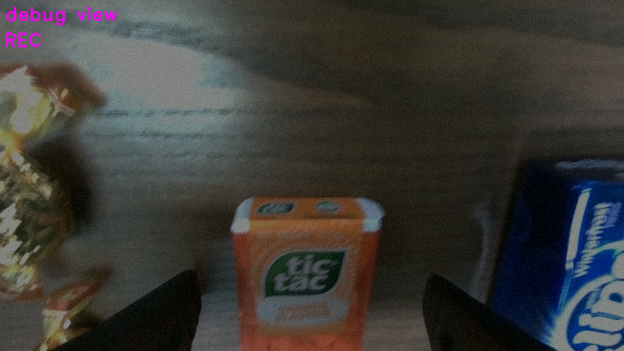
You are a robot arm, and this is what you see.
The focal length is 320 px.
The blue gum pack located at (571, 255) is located 72 mm from the end effector's fingertips.
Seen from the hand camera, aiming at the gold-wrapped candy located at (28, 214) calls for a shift up.
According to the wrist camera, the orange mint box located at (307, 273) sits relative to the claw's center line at 15 mm up.
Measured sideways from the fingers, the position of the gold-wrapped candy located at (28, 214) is 69 mm to the left.
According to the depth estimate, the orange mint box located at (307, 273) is 84 mm from the camera.
